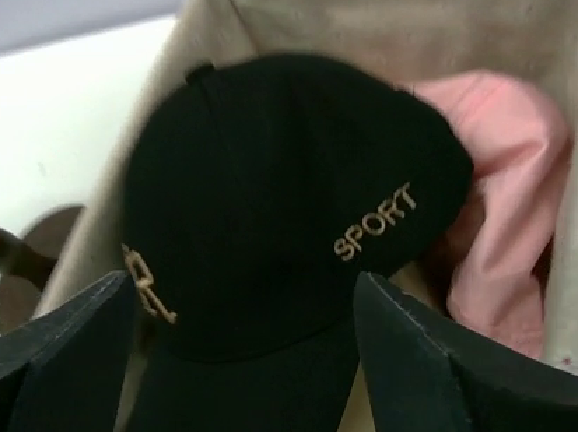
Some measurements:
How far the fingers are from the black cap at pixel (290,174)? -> 10.1 centimeters
